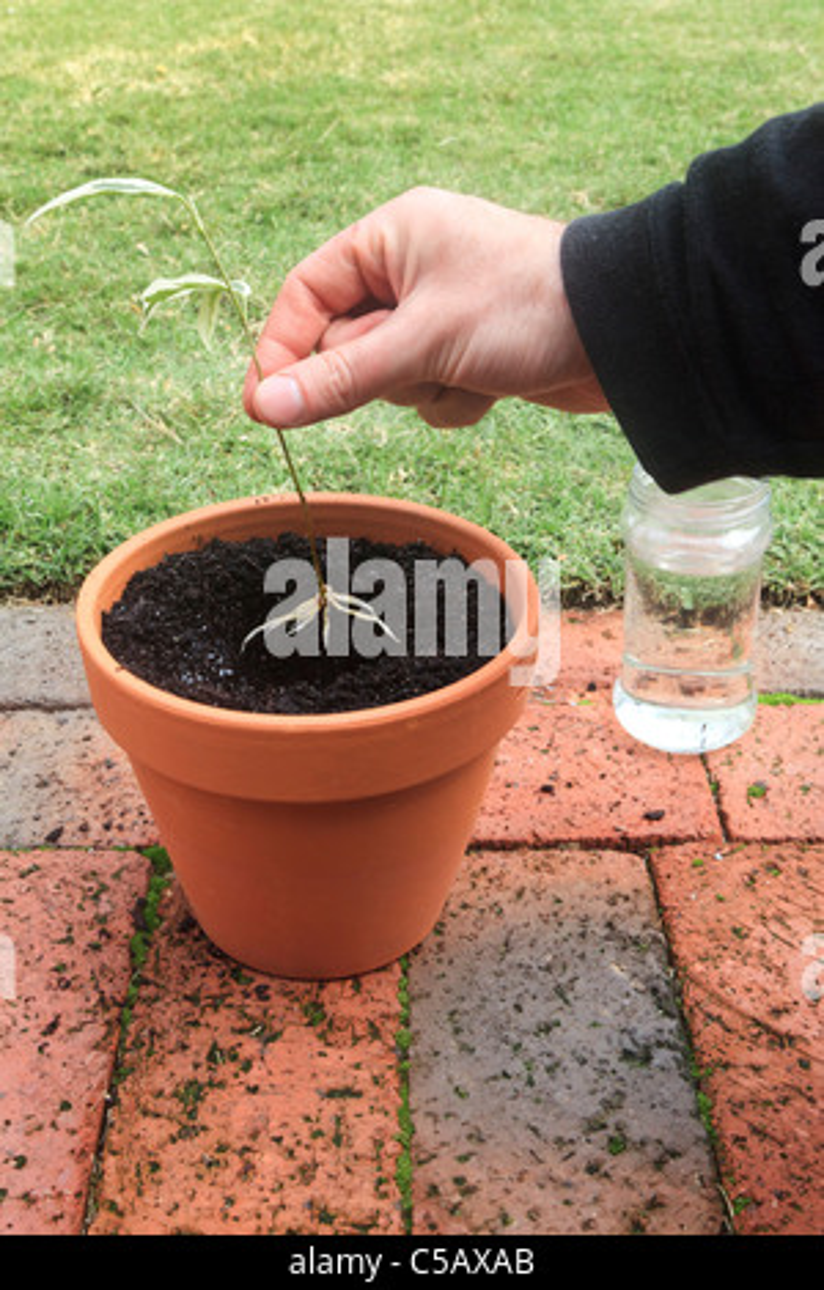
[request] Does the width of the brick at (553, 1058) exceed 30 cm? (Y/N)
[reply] N.
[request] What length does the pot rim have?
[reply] 17.6 cm.
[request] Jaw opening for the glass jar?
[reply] 6.8 cm.
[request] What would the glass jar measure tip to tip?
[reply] 13.8 cm.
